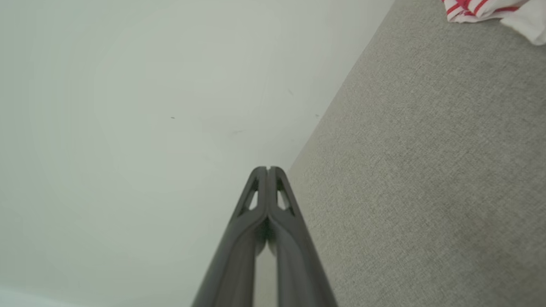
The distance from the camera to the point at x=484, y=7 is 17 cm.
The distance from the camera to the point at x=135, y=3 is 55 cm.
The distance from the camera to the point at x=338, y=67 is 63 cm.
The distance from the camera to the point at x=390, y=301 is 17 cm.
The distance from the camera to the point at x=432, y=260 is 16 cm.
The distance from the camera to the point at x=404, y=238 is 18 cm.
